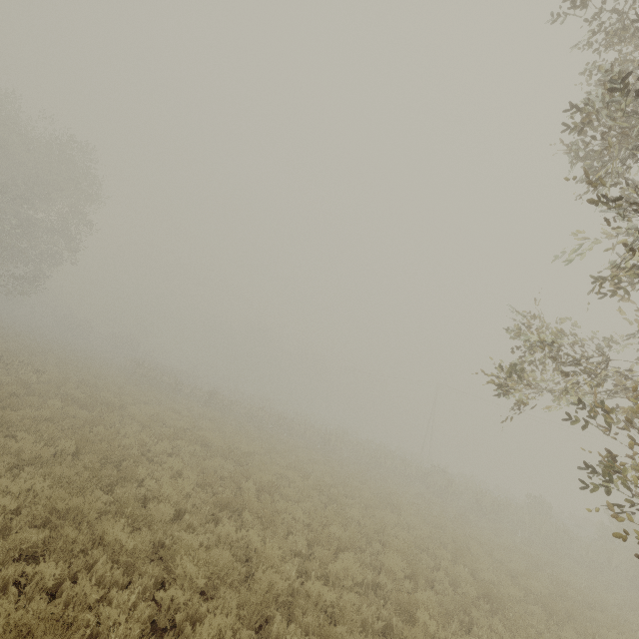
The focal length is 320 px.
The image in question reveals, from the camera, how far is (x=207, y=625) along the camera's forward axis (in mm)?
4059

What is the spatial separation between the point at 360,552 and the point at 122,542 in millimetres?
6542

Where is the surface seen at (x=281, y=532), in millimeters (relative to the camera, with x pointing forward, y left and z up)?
(8180, 984, -5457)

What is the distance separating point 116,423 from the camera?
12.5 meters

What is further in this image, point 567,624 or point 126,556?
point 567,624

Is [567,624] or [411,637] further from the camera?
[567,624]

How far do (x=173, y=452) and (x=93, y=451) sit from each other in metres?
3.07

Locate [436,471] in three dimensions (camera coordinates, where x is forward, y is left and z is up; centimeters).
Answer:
(2720, -999, -1296)

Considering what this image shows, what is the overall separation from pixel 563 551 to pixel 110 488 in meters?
23.8

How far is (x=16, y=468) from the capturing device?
7375 mm

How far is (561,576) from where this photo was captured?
1270cm

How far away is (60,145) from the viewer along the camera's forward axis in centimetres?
2480

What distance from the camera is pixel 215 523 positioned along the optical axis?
7.90 m

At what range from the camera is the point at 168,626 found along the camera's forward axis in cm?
430

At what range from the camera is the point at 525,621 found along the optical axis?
7.44 metres

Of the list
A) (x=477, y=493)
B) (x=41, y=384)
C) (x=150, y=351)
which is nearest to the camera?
(x=41, y=384)

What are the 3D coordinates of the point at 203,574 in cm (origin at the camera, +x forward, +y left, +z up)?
(525, 191, -419)

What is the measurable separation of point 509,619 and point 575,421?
7828 mm

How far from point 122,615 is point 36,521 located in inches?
98.0

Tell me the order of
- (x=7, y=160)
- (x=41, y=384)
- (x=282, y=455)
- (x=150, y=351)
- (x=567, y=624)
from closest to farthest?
(x=567, y=624) < (x=41, y=384) < (x=282, y=455) < (x=7, y=160) < (x=150, y=351)

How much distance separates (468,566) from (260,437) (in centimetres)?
1355
